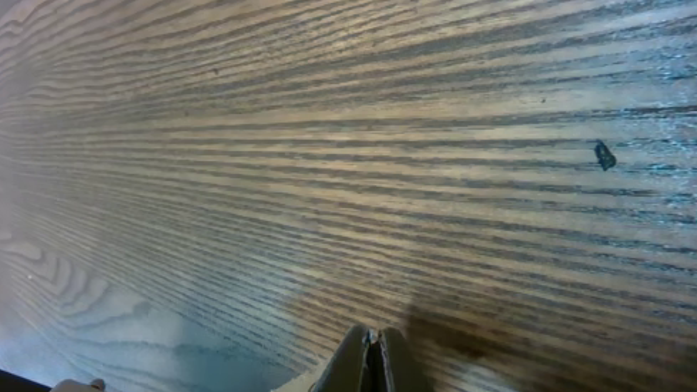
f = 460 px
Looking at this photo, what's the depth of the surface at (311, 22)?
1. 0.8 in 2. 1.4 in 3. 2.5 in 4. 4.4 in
4.

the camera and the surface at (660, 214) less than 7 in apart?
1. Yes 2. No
1.

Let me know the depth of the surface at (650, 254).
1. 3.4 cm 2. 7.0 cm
2.

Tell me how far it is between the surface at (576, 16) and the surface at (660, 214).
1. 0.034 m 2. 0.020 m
1.

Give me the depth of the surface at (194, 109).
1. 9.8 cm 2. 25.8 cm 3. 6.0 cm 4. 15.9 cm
4.

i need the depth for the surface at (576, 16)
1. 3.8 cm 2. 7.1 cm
2.

